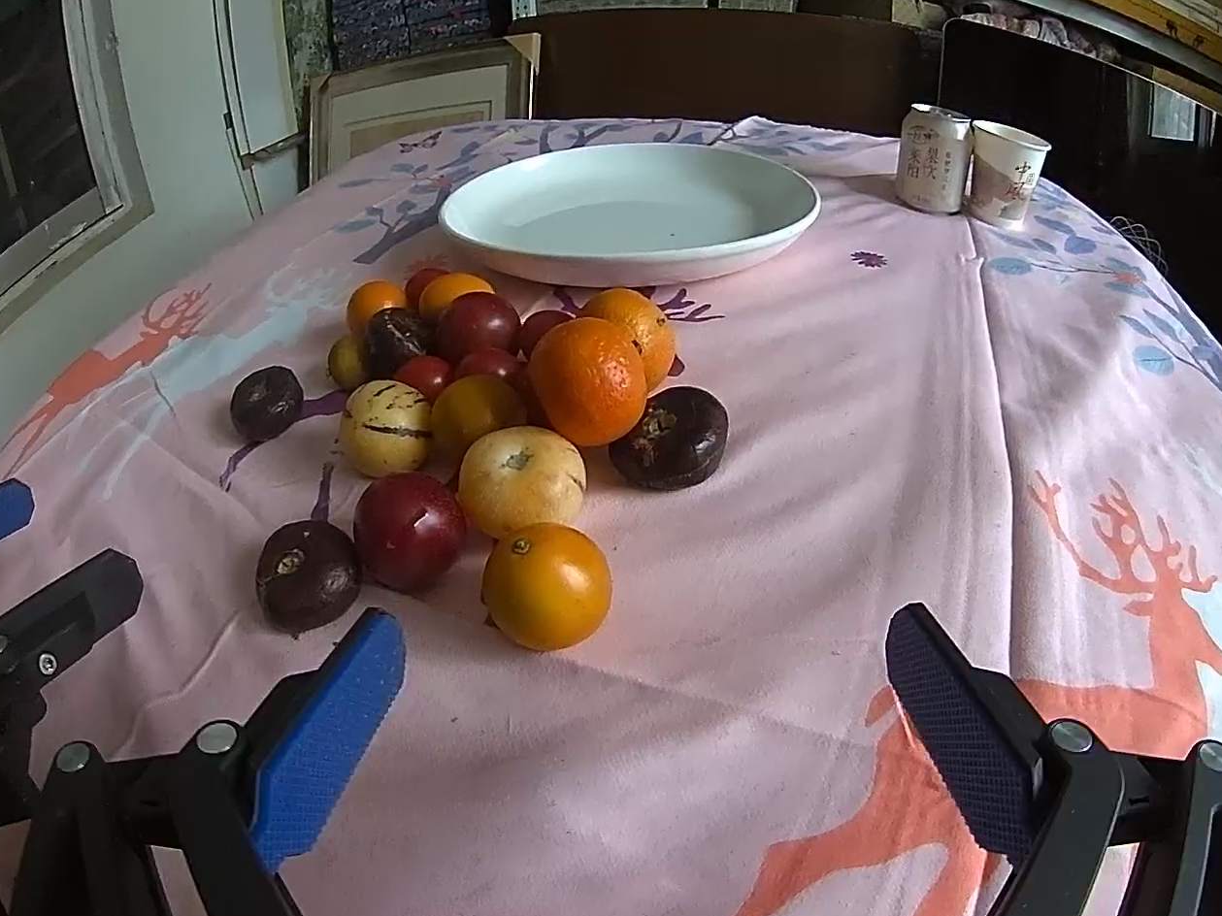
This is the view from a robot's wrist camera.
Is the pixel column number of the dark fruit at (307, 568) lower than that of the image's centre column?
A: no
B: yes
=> B: yes
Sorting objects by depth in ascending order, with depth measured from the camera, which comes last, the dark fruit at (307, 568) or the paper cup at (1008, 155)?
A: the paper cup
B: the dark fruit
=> A: the paper cup
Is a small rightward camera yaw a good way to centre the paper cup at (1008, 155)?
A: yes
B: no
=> A: yes
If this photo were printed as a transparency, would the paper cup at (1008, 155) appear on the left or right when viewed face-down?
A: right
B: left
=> B: left
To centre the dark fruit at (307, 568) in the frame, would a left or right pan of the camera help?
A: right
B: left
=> B: left
